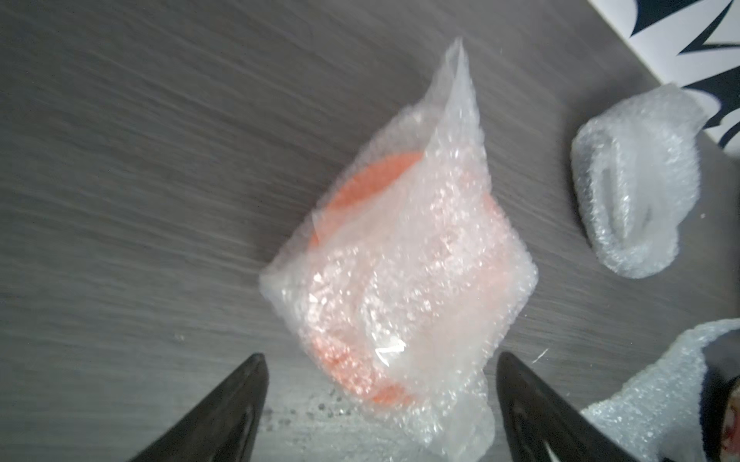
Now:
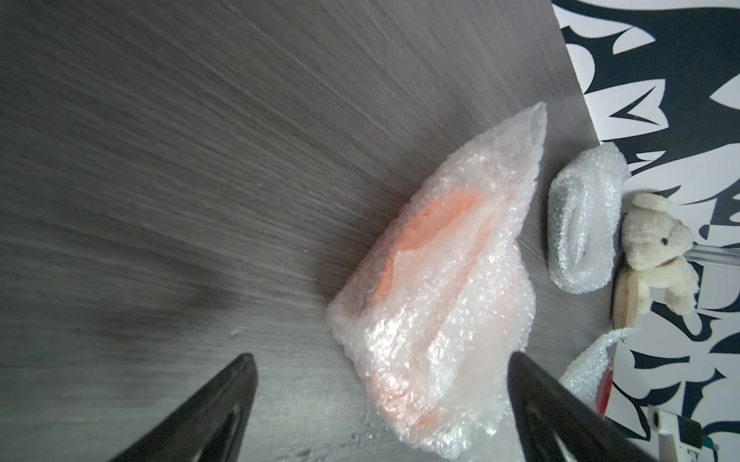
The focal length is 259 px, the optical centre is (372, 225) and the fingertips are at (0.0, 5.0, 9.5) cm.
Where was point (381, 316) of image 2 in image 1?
[303, 274]
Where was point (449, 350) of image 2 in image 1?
[391, 316]
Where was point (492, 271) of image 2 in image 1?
[451, 235]
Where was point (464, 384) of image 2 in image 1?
[426, 358]
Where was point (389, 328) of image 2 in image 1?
[312, 286]
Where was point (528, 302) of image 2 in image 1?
[522, 276]
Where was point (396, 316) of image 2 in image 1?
[321, 274]
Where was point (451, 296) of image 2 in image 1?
[388, 258]
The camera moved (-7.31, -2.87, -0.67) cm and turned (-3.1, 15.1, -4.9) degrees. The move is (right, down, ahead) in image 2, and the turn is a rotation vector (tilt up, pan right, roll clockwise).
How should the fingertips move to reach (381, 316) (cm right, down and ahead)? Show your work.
Match in image 1: (303, 274)
Lens distortion: small
Corrected for the turn = (303, 274) rotated by (3.1, -15.1, 4.9) degrees = (219, 255)
Disparity in x = 219 - 381 = -162 px
Pixels from centre = 219 - 372 = -153 px
Depth = (focal length * move right - pixels from centre * move ahead) / disparity = (259 * (-7.31) - (-153) * (-0.67)) / (-162) = (-1893.29 - 102.51) / (-162) = -1995.8 / (-162) = 12.3 cm
Right of the camera ~ 0.4 cm
Down from the camera ~ 4.1 cm
Offset = (right, down, depth) - fingertips = (0.4, 4.1, 12.3) - (0.0, 5.0, 9.5) = (0.4, -0.9, 2.8) cm
Would the fingertips close on that exact spot? no
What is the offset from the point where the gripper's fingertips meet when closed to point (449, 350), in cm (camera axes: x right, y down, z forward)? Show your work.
Match in image 1: (391, 316)
Lens distortion: small
Corrected for the turn = (391, 316) rotated by (3.1, -15.1, 4.9) degrees = (315, 300)
Disparity in x = 315 - 449 = -134 px
Pixels from centre = 315 - 372 = -57 px
Depth = (focal length * move right - pixels from centre * move ahead) / disparity = (259 * (-7.31) - (-57) * (-0.67)) / (-134) = (-1893.29 - 38.19) / (-134) = -1931.48 / (-134) = 14.4 cm
Right of the camera ~ 4.3 cm
Down from the camera ~ 6.5 cm
Offset = (right, down, depth) - fingertips = (4.3, 6.5, 14.4) - (0.0, 5.0, 9.5) = (4.3, 1.5, 4.9) cm
Would the fingertips close on that exact spot? no
